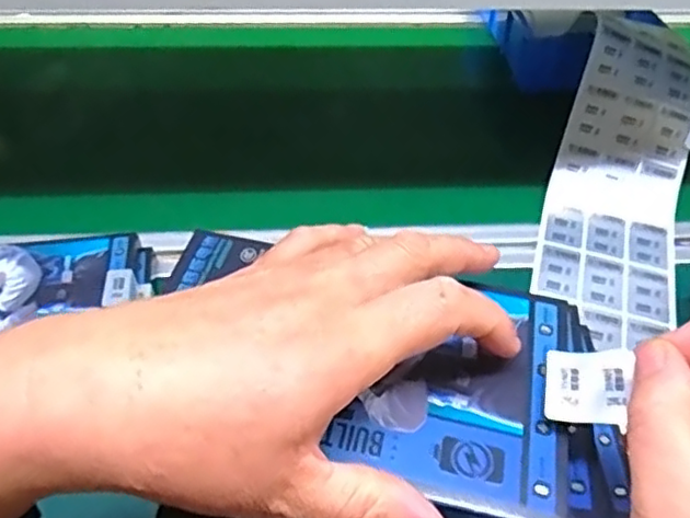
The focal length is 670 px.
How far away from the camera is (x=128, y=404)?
19.5 cm

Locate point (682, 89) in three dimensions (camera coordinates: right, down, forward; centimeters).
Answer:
(26.5, -13.3, 50.9)

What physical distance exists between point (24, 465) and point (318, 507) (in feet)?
0.277

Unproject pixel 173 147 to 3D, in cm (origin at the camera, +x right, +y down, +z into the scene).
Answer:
(-15.3, -10.0, 59.4)

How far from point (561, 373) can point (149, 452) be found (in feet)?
0.472

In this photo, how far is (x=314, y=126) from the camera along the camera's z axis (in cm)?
61.4

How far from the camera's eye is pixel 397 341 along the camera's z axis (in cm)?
21.6

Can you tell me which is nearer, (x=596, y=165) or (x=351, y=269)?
(x=351, y=269)

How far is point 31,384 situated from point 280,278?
3.18 inches

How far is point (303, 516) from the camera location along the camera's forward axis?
214mm

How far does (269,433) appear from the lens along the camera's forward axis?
20.1 cm

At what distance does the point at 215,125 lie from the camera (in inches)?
23.75

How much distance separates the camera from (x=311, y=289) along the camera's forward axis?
0.229 metres

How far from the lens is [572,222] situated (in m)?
0.499

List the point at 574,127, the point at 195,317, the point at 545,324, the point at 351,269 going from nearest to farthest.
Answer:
the point at 195,317, the point at 351,269, the point at 545,324, the point at 574,127

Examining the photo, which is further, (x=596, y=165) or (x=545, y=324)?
(x=596, y=165)

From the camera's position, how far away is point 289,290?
22.6cm

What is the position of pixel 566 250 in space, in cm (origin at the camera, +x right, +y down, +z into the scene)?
(16.1, -0.7, 48.5)

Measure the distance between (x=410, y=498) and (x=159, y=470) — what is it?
77 millimetres

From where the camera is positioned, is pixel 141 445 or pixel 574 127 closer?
pixel 141 445

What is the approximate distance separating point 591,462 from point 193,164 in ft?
1.446

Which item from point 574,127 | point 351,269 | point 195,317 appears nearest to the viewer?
point 195,317

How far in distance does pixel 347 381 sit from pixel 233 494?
0.045 meters
